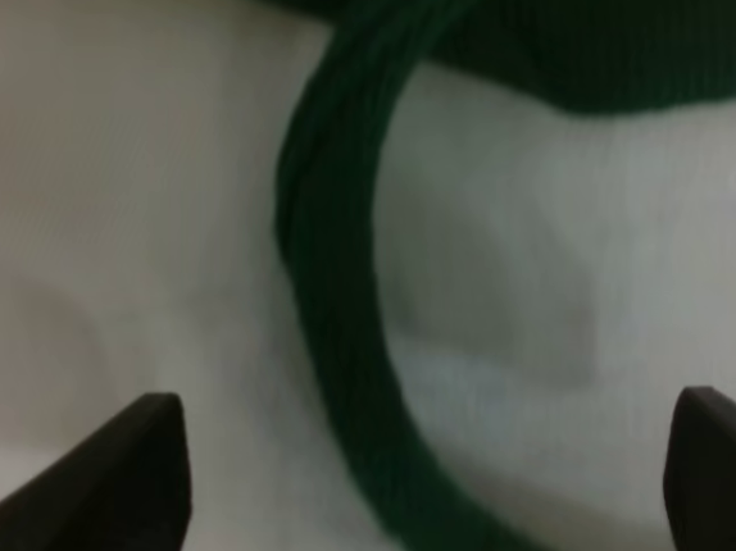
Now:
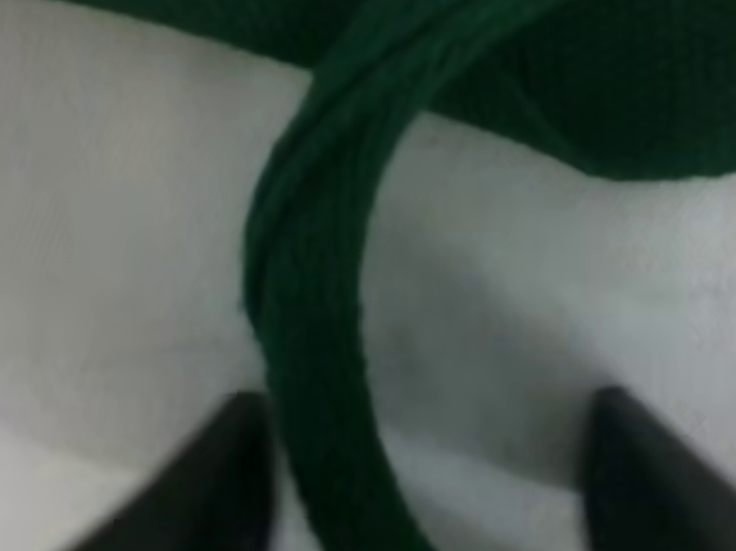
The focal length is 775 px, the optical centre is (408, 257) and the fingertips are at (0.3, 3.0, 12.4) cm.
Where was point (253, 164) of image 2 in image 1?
[291, 103]
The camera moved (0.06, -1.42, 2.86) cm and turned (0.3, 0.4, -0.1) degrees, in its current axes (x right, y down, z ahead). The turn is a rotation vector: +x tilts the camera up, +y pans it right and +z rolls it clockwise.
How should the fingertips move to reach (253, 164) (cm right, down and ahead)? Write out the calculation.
Same point in image 1: (291, 103)
Lens distortion: small
With the camera's turn undone = (291, 103) rotated by (-0.3, -0.4, 0.1) degrees = (286, 107)
Parallax in y = 107 - 164 = -57 px
Pixels from centre = 107 - 257 = -150 px
Depth = (focal length × move down - pixels from centre × move ahead) / parallax = (775 × (-1.42) - (-150) × 2.86) / (-57) = (-1100.5 - (-429)) / (-57) = -671.5 / (-57) = 11.8 cm
Right of the camera = (x - centre x) × depth / focal length = (253 - 408) × 11.8 / 775 = -2.4 cm
Down from the camera = (y - centre y) × depth / focal length = (164 - 257) × 11.8 / 775 = -1.4 cm
From the fingertips = (right, down, depth) - fingertips = (-2.4, -1.4, 11.8) - (0.3, 3.0, 12.4) = (-2.7, -4.4, -0.6) cm
Would closing now pinch that exact spot? no
